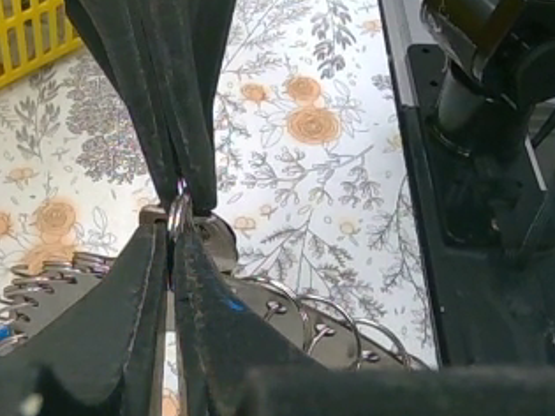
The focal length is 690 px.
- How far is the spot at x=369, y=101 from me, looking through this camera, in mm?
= 548
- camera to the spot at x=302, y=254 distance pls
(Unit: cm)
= 45.5
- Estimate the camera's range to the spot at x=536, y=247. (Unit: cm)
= 46.7
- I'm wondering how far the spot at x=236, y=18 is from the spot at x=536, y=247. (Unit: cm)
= 30.8
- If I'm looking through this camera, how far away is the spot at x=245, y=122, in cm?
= 52.5
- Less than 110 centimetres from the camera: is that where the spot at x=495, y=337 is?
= Yep.
